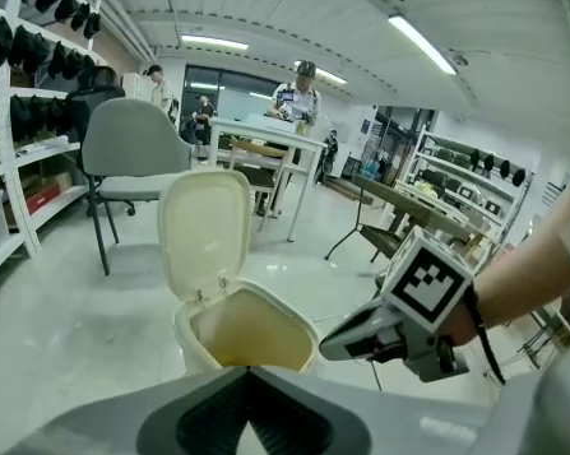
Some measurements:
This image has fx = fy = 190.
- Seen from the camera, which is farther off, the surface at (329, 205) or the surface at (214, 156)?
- the surface at (329, 205)
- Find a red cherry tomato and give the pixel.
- not in frame
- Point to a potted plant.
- not visible
